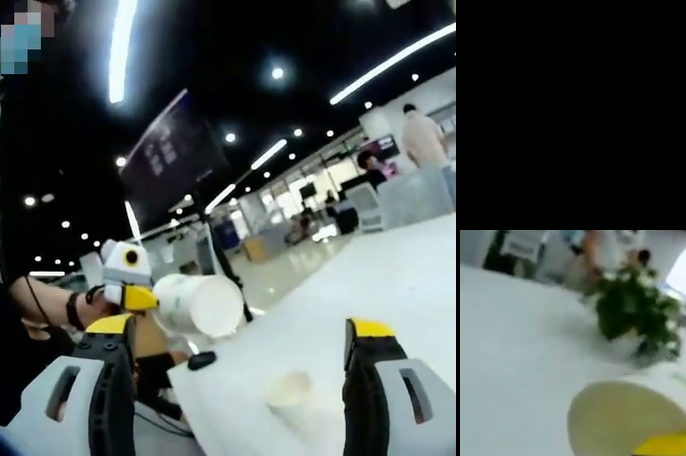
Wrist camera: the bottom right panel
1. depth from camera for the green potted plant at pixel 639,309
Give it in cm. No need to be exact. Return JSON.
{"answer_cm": 80}
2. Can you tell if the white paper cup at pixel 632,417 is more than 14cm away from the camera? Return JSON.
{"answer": false}
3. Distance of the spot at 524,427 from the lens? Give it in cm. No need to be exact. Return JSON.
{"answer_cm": 47}
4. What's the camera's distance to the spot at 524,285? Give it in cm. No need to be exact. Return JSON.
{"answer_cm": 119}
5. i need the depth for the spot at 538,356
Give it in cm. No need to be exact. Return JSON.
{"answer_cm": 71}
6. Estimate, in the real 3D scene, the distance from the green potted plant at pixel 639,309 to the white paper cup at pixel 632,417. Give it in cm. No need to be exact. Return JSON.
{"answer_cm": 74}
